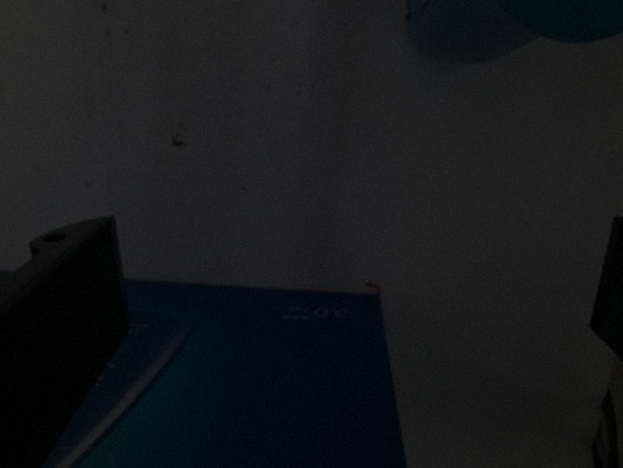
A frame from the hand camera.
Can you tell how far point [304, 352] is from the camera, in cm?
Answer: Approx. 22.0 cm.
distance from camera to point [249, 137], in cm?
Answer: Approx. 26.5 cm.
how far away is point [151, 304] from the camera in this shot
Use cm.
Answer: Approx. 25.8 cm.
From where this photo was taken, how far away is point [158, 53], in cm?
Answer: Approx. 25.5 cm.
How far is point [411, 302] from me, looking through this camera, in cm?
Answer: Approx. 28.6 cm.
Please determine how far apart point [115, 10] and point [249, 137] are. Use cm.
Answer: Approx. 9.3 cm.
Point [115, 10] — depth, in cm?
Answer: Approx. 25.0 cm.
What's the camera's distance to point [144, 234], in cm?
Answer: Approx. 28.3 cm.
